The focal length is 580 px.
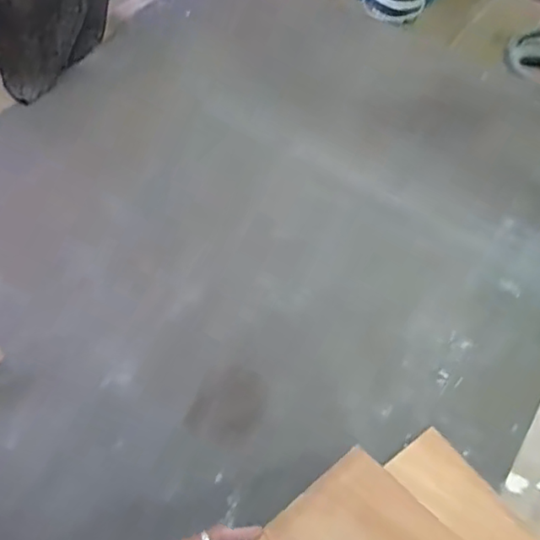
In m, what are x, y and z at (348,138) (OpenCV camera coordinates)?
(0.162, -0.273, 1.221)

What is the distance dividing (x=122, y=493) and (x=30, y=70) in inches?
40.50

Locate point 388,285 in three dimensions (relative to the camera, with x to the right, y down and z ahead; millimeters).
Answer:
(218, 30, 1074)

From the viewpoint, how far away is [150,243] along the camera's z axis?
113.2cm

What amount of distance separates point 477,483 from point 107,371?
1.970 feet

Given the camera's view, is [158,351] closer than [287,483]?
No

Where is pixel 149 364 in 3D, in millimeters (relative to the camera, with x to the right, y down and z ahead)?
(-203, 161, 968)

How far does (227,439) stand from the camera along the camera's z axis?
2.958ft

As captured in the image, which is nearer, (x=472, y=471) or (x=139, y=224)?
(x=472, y=471)

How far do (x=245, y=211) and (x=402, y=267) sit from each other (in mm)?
328

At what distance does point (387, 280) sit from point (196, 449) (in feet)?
1.511

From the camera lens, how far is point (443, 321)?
1.038 m

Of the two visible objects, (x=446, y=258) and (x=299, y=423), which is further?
(x=446, y=258)

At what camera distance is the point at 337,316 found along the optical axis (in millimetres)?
1025

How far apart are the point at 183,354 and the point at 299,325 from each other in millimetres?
208

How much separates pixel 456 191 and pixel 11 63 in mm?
1079

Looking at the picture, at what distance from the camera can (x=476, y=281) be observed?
1079 mm

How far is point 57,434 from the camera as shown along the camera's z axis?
2.851ft

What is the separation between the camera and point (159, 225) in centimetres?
114.9

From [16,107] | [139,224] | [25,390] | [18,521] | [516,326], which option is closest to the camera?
[18,521]

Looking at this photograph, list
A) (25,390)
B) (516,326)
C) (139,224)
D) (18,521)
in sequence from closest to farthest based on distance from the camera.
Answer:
(18,521), (25,390), (516,326), (139,224)

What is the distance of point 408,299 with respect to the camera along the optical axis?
3.482 ft

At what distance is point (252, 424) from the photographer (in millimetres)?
913
